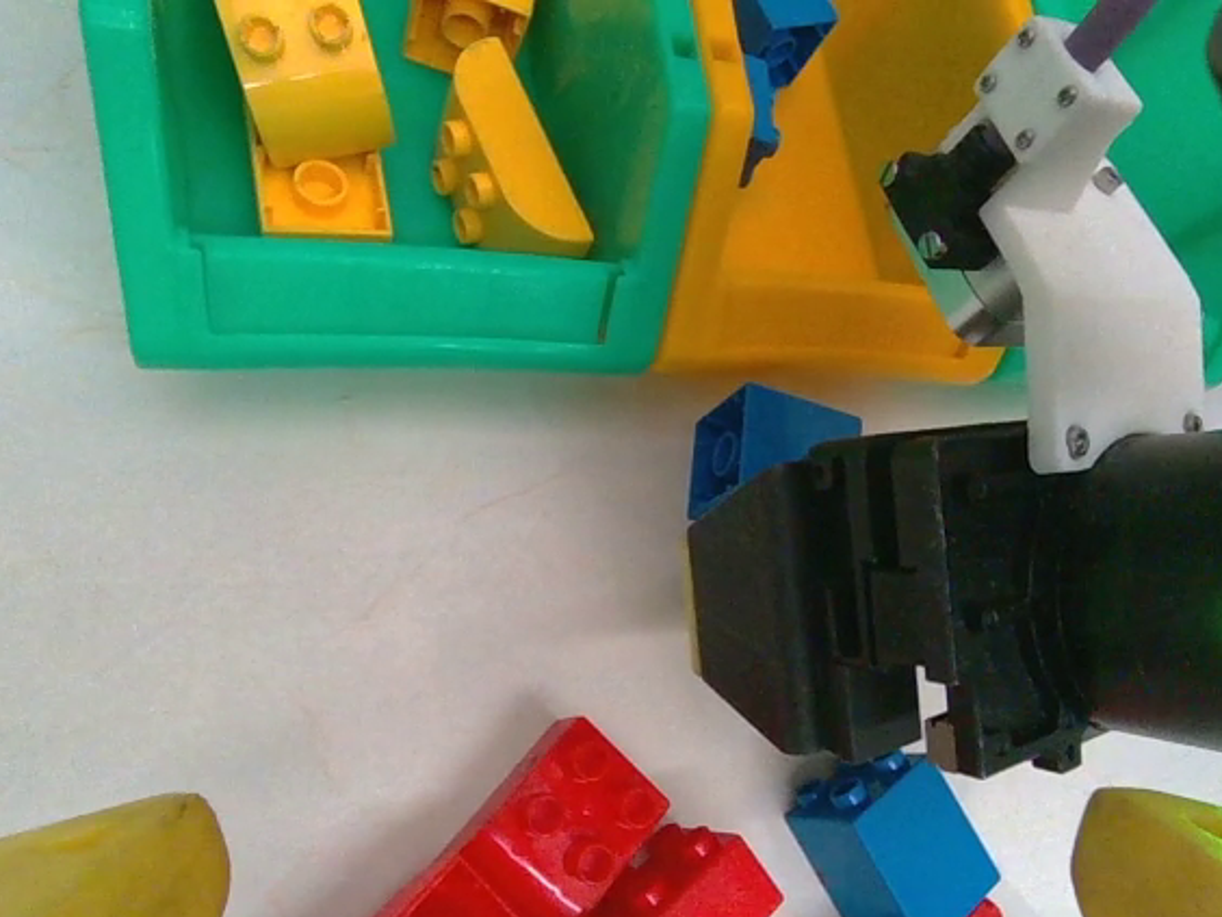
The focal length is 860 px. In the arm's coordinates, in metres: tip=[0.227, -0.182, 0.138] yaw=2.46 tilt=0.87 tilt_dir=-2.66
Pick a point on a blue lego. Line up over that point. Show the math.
Blue lego: at (904, 868)
Going straight down, the gripper lands at: (426, 821)
Error right in the picture ≈ 0.113 m
Error up in the picture ≈ -0.012 m
Picture right, in the arm's axes = (cos(yaw), sin(yaw)) = (cos(2.46), sin(2.46)) = (-0.777, 0.630)
Picture up, in the arm's axes = (-sin(yaw), cos(yaw)) = (-0.630, -0.777)
Move = error right × picture right + error up × picture up = 0.113 × (-0.777, 0.630) + (-0.012) × (-0.630, -0.777) = (-0.080, 0.081) m
New position = tip + move = (0.227, -0.182) + (-0.080, 0.081) = (0.147, -0.101) m
Distance to move = √((-0.080)² + 0.081²) = 0.114 m
Lined up to begin with (within 0.02 m)? 0.114 ≥ 0.02, so no
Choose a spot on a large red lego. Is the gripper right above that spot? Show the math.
Large red lego: at (683, 909)
Going straight down, the gripper lands at: (426, 821)
Error right in the picture ≈ 0.051 m
Error up in the picture ≈ -0.018 m
Picture right, in the arm's axes = (cos(yaw), sin(yaw)) = (cos(2.46), sin(2.46)) = (-0.777, 0.630)
Picture up, in the arm's axes = (-sin(yaw), cos(yaw)) = (-0.630, -0.777)
Move = error right × picture right + error up × picture up = 0.051 × (-0.777, 0.630) + (-0.018) × (-0.630, -0.777) = (-0.028, 0.046) m
New position = tip + move = (0.227, -0.182) + (-0.028, 0.046) = (0.199, -0.136) m
Distance to move = √((-0.028)² + 0.046²) = 0.054 m
Lined up (within 0.02 m)? 0.054 ≥ 0.02, so no
